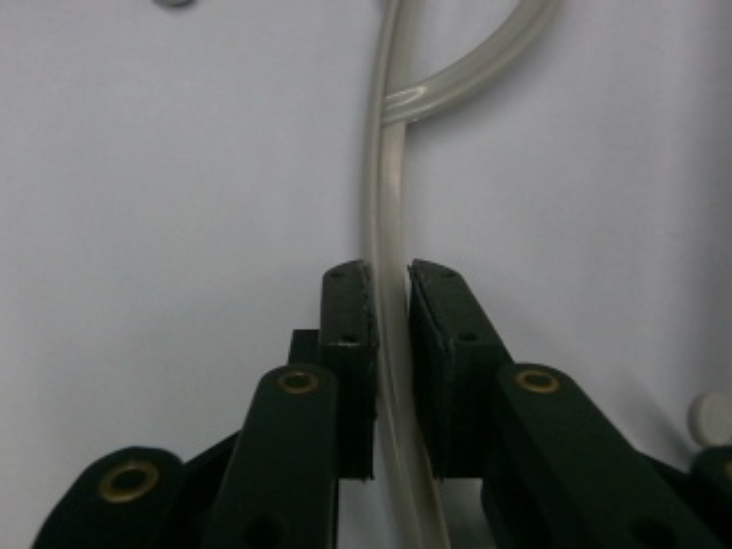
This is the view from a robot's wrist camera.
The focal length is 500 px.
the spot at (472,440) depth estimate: 7.6 centimeters
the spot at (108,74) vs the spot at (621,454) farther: The spot at (108,74)
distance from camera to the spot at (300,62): 13.8 centimeters
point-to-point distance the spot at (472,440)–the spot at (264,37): 12.3 centimeters
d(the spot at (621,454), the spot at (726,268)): 7.9 centimeters
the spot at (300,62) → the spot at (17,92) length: 8.3 centimeters
